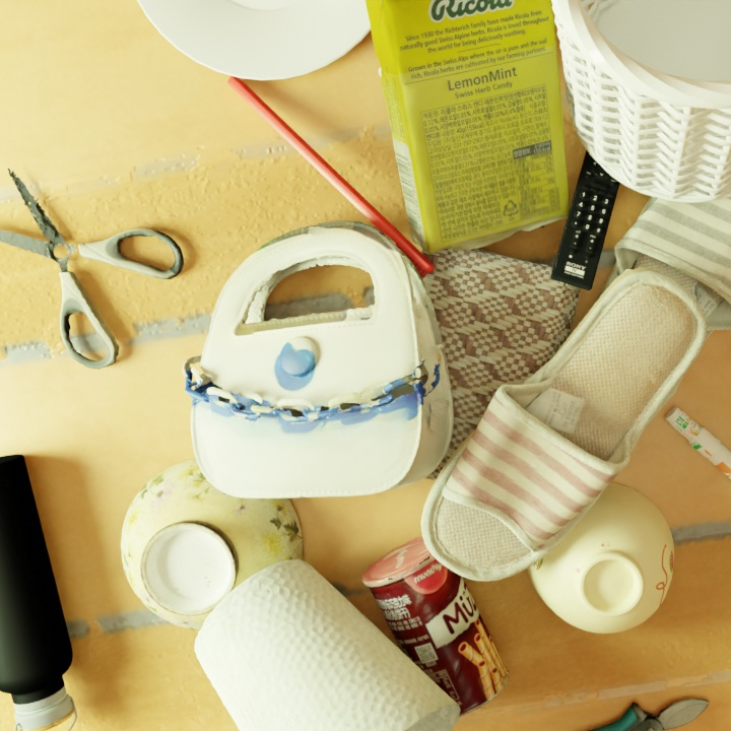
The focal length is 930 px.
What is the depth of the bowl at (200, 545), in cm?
71.6
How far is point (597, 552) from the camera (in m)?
0.669
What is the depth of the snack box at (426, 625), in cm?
71.6
